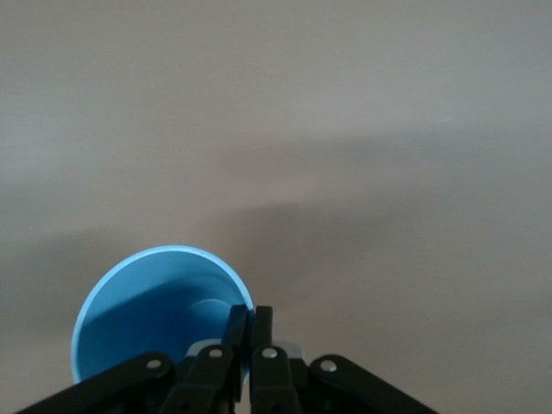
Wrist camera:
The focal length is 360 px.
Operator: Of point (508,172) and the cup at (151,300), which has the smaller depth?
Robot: The cup at (151,300) is in front.
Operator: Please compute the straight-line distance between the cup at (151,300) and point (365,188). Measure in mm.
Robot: 232 millimeters
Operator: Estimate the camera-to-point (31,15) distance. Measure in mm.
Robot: Roughly 262 millimeters.
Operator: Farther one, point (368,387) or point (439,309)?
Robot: It would be point (439,309).
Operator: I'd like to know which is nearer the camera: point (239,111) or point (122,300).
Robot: Point (122,300) sits closer.
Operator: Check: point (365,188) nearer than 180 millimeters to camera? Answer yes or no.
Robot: No.
